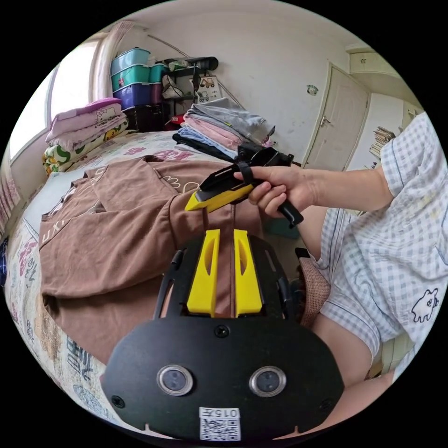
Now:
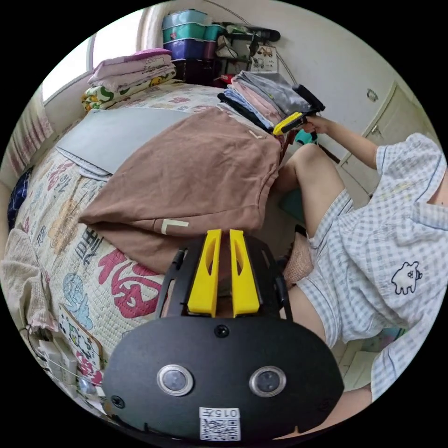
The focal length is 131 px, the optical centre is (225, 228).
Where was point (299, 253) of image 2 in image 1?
[312, 280]
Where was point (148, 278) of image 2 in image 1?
hidden
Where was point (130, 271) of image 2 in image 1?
hidden
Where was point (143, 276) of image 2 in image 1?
hidden
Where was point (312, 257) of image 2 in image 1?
[326, 278]
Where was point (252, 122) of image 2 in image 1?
[216, 157]
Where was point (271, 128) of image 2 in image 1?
[237, 157]
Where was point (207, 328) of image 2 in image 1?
on the gripper
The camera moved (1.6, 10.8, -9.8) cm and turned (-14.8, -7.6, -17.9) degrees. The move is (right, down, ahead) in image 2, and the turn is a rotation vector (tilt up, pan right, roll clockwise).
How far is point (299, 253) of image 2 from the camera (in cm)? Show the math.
In image 1: (312, 280)
Lens distortion: too large to triangulate
Depth by eye ~ 60.1 cm
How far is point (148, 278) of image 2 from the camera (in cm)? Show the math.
In image 1: hidden, so can't triangulate
Depth by eye ~ 29.2 cm
